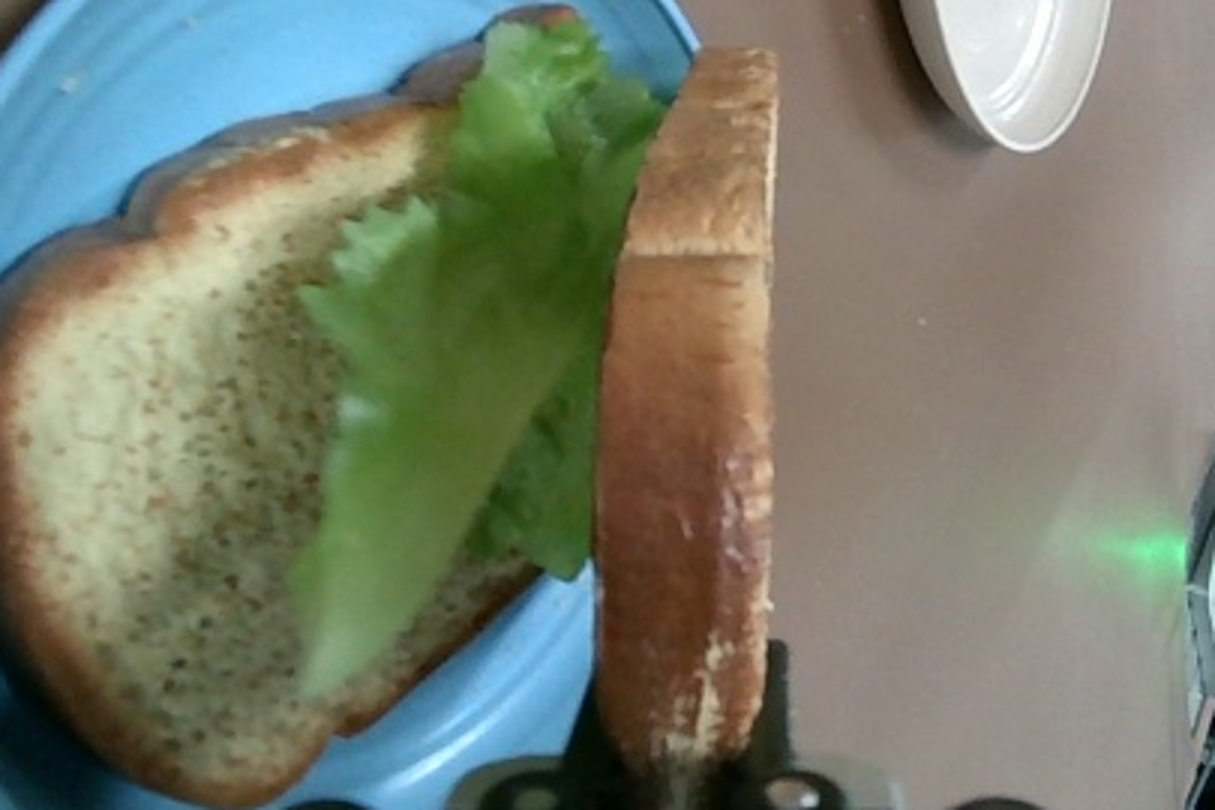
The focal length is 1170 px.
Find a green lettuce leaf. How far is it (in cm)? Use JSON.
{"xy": [463, 301], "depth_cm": 19.8}
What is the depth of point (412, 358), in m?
0.193
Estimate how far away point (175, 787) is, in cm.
19.3
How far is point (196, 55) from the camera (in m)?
0.195
